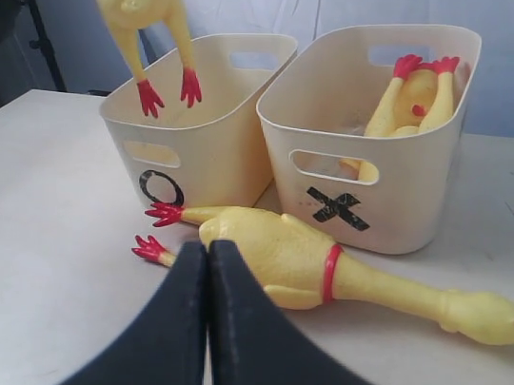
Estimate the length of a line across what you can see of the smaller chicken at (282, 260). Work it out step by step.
Actual size ≈ 34.1 cm
Edges: (151, 210), (503, 344)
Apparent size = √((503 - 151)² + (344 - 210)²) = 377 px
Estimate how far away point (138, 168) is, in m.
0.52
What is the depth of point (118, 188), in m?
0.65
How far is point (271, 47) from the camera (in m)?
0.61
